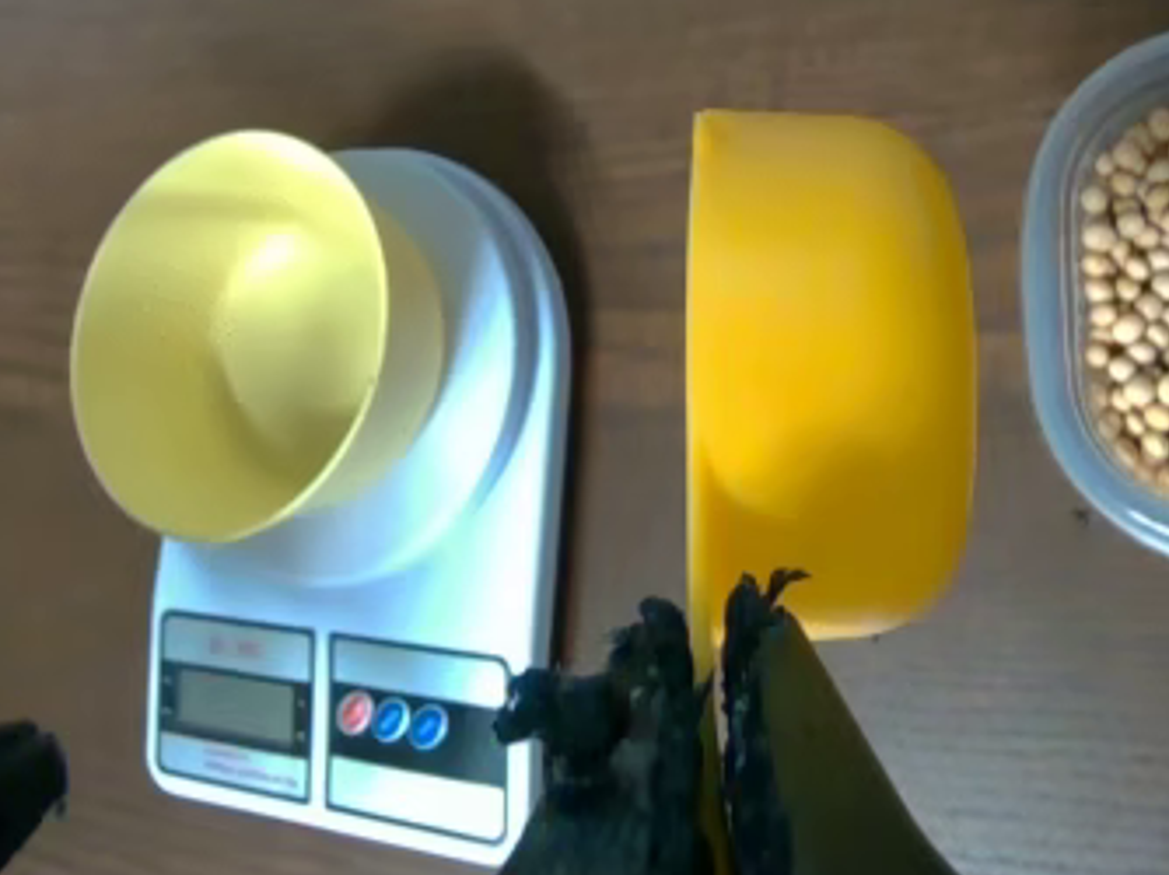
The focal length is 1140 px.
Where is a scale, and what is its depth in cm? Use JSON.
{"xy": [348, 631], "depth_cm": 36.1}
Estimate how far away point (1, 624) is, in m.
0.45
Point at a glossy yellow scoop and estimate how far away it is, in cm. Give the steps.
Position in the image: (831, 288)
Endpoints: (831, 117), (831, 635)
Span in pixels = 635 − 117 = 518 px
Real span ≈ 5.4 cm
Depth = focal length × real span ÷ span in pixels = 1140 × 5.4 ÷ 518 = 11.9 cm
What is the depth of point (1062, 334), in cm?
24.4
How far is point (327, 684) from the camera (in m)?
0.36
